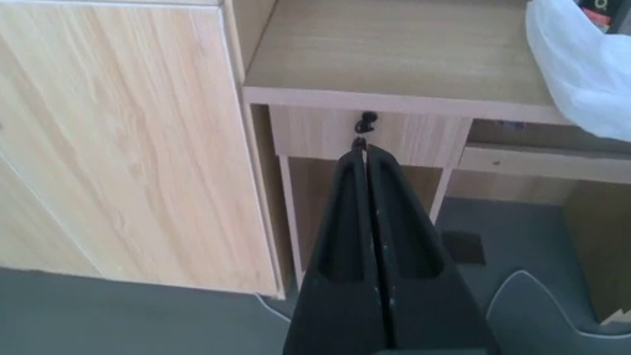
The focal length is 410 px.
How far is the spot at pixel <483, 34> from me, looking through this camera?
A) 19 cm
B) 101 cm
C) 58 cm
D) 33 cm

C)

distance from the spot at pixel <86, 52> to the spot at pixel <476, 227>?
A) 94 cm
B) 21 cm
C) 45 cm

A)

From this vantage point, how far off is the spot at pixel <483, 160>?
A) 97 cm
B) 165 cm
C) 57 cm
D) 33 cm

C)

